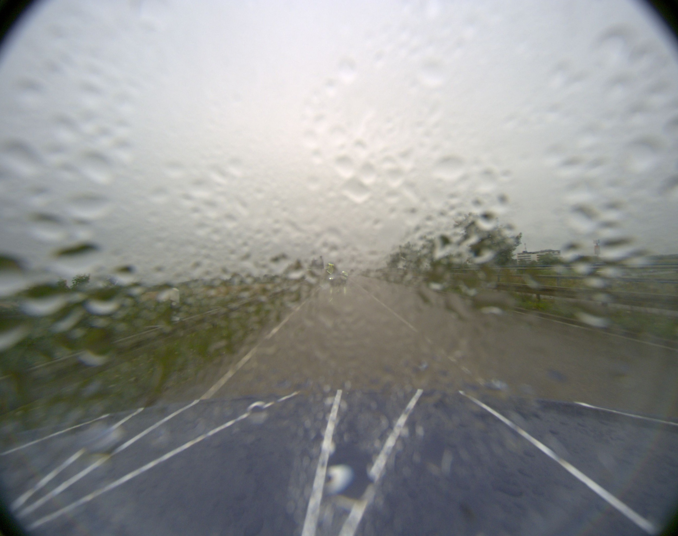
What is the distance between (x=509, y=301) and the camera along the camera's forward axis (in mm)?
8805

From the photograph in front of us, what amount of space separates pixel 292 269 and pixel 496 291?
36.4m

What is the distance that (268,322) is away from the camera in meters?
7.71

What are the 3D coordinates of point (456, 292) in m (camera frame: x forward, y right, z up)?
(12.34, 6.02, -1.11)

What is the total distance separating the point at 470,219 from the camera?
20497 mm

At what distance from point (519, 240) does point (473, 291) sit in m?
10.9

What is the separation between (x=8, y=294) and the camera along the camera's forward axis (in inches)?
276

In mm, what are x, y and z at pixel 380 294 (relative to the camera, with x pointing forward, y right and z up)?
(14852, 2492, -1450)

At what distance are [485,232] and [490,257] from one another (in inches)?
97.0

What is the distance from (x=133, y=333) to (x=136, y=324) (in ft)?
0.90

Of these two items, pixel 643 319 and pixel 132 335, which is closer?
pixel 643 319

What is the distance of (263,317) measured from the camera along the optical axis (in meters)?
8.54

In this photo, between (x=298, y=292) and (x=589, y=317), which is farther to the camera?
(x=298, y=292)

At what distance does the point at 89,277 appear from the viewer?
890 centimetres

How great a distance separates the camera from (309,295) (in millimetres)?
15547

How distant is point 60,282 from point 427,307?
12707 millimetres

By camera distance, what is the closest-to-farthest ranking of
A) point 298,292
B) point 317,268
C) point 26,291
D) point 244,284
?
point 26,291
point 298,292
point 244,284
point 317,268

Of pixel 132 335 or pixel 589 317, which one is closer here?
pixel 589 317

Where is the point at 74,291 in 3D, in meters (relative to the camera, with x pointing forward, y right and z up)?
(8.70, -9.70, -0.76)

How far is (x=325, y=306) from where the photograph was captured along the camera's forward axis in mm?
10715

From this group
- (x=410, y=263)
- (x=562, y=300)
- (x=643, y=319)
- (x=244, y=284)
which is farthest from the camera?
(x=410, y=263)

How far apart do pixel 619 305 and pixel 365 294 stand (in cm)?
1052

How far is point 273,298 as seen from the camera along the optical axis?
32.4ft
